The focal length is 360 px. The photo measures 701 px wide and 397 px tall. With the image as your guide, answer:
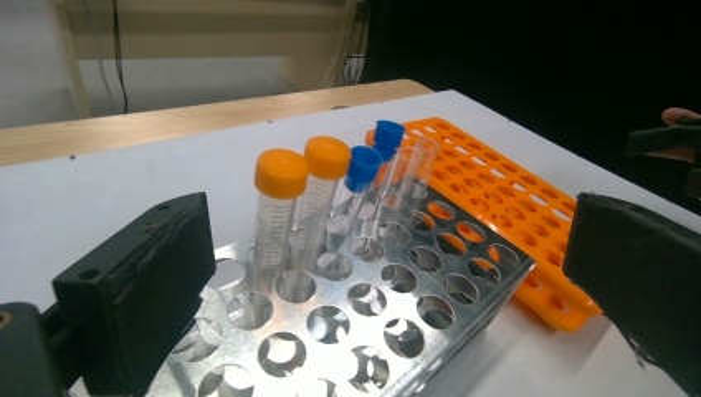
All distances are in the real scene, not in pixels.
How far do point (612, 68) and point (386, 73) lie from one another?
80.7 centimetres

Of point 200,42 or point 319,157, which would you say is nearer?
point 319,157

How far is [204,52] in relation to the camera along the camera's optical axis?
151.0 cm

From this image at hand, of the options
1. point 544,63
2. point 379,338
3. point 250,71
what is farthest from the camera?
point 250,71

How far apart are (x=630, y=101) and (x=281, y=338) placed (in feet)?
3.791

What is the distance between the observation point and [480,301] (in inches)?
7.13

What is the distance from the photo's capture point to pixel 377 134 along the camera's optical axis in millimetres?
194

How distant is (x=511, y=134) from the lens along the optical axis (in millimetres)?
558

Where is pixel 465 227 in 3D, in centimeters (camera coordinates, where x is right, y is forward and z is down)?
(7.5, 23.3, 1.9)

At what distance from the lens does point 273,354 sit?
0.137 metres

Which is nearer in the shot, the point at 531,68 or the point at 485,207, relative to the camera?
the point at 485,207

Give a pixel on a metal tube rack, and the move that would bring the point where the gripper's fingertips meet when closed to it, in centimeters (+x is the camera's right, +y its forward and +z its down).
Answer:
(372, 305), offset (0.1, 5.5, 4.7)

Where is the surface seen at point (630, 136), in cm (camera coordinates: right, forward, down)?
(28.8, 36.5, -6.4)

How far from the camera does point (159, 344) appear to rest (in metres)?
0.069

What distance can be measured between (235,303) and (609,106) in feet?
3.846

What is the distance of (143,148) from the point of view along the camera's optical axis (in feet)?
1.134

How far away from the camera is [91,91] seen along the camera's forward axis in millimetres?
1338

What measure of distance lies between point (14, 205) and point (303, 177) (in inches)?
10.04
